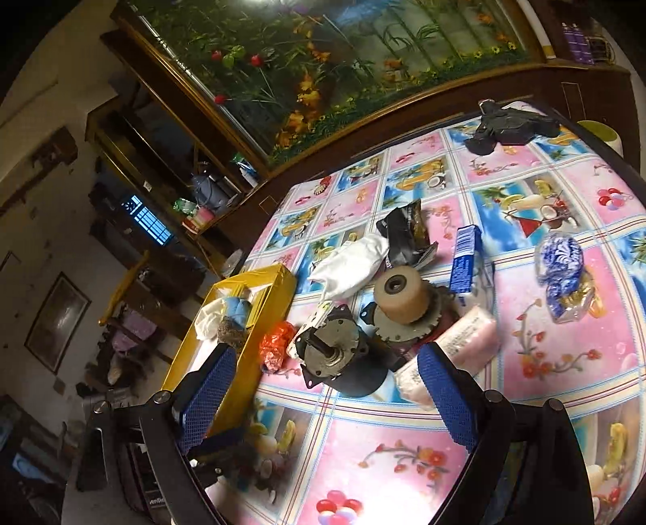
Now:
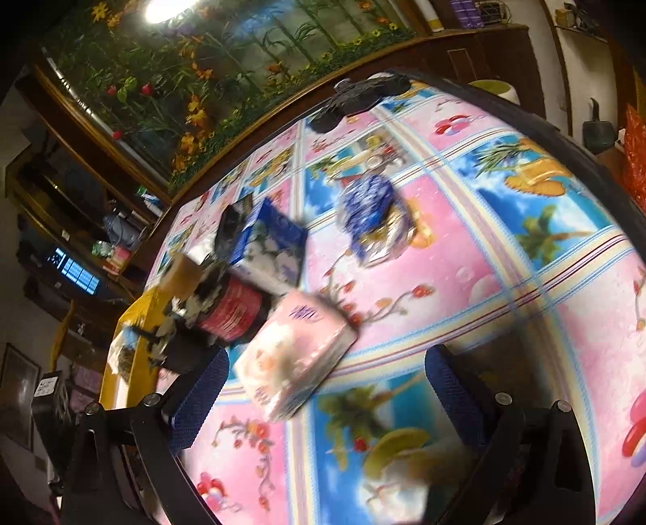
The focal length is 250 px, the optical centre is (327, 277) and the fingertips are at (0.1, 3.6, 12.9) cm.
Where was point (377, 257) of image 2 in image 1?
[568, 317]
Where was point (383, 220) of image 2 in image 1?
[578, 286]
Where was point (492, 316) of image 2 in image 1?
[629, 384]
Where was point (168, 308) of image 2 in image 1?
[342, 314]
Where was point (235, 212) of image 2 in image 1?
[404, 218]
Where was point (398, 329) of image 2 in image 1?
[574, 382]
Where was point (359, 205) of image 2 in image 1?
[564, 266]
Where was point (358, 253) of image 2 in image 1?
[556, 309]
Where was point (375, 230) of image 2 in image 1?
[572, 293]
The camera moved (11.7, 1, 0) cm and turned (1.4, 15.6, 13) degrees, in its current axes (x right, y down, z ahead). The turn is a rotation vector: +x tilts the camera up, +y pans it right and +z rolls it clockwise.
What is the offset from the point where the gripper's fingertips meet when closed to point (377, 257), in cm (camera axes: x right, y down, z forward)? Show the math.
In image 1: (568, 317)
Lens distortion: too large to triangulate
Depth ≈ 16.8 cm
Right of the camera = (x − centre x) × depth / focal length = (377 − 327) × 16.8 / 250 = 3.4 cm
Down from the camera = (y − centre y) × depth / focal length = (257 − 277) × 16.8 / 250 = -1.3 cm
Offset = (right, down, depth) − fingertips = (3.4, -1.3, 16.8) − (0.1, 3.6, 12.9) = (3.3, -4.9, 3.9) cm
Would the fingertips close on that exact spot? no
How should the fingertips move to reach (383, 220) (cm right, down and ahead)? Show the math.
In image 1: (578, 286)
Lens distortion: too large to triangulate
Depth ≈ 16.8 cm
Right of the camera ≈ 3.9 cm
Down from the camera ≈ -3.9 cm
Offset = (right, down, depth) − fingertips = (3.9, -3.9, 16.8) − (0.1, 3.6, 12.9) = (3.8, -7.5, 3.9) cm
Would the fingertips close on that exact spot? no
